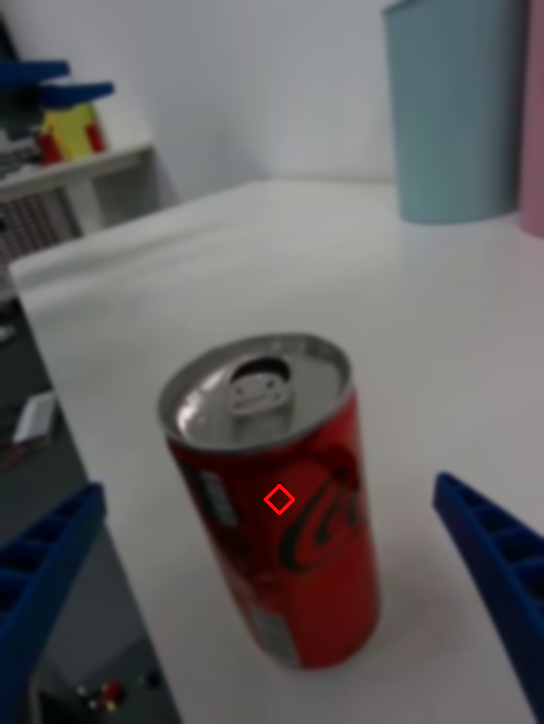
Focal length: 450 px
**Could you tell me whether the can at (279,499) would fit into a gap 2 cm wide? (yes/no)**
No.

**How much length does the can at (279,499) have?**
Roughly 10.9 cm.

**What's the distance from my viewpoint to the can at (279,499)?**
Roughly 10.4 cm.

